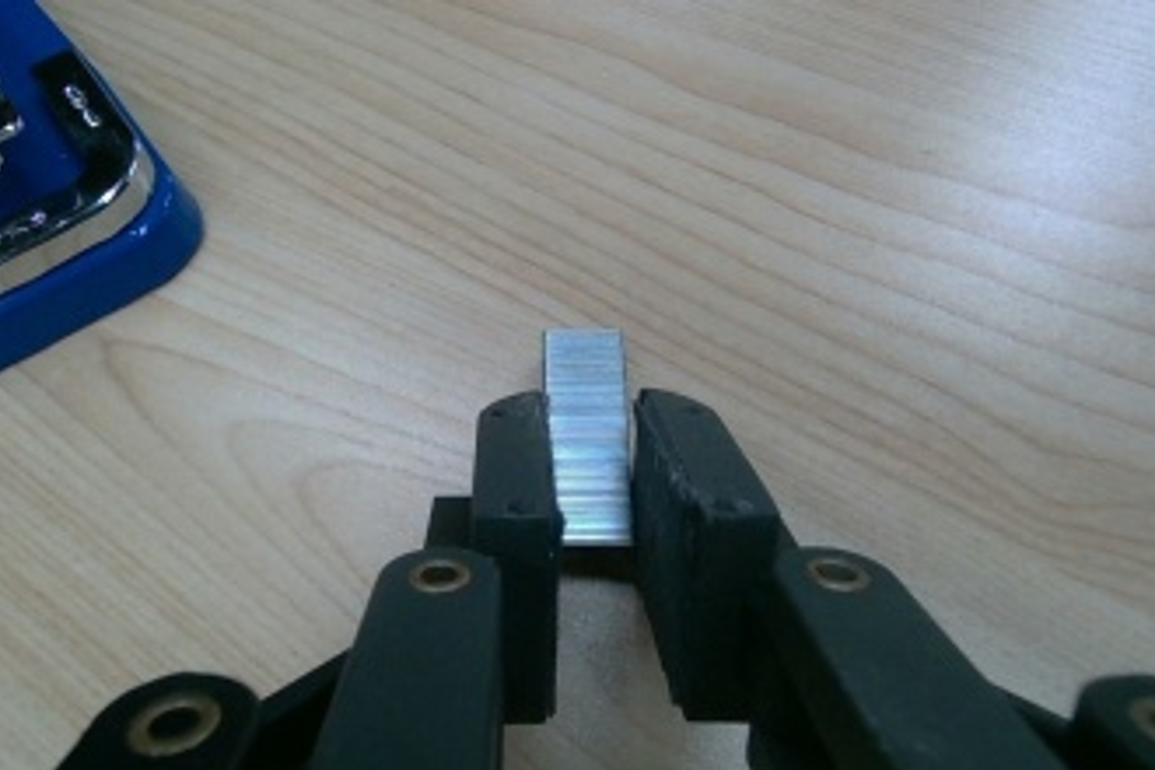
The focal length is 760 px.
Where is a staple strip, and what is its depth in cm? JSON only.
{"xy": [586, 428], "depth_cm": 9.6}
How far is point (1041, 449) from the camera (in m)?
0.116
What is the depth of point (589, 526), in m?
0.092
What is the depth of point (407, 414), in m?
0.123
